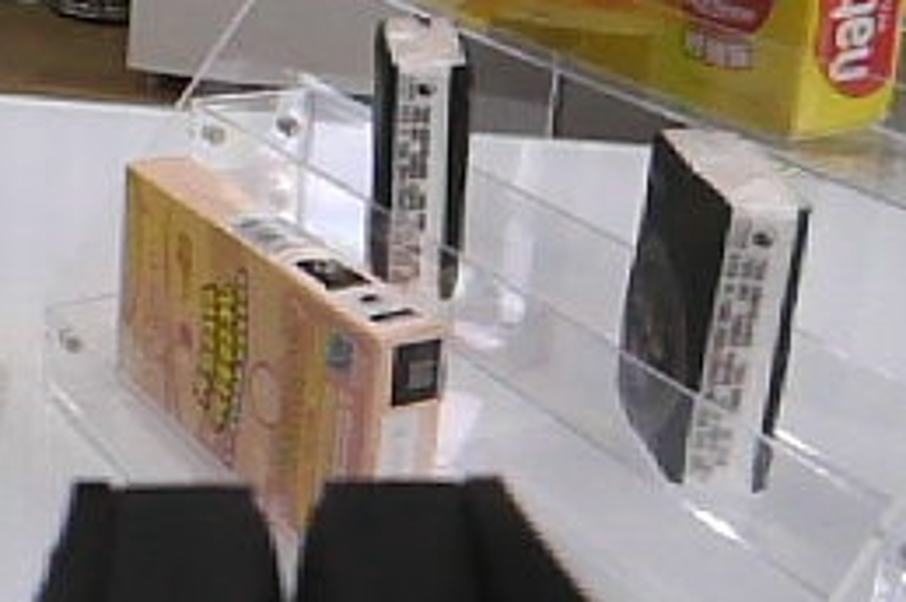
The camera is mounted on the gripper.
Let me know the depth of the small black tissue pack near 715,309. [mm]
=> Close to 408 millimeters.
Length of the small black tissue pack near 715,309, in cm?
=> Best guess, 9 centimeters.
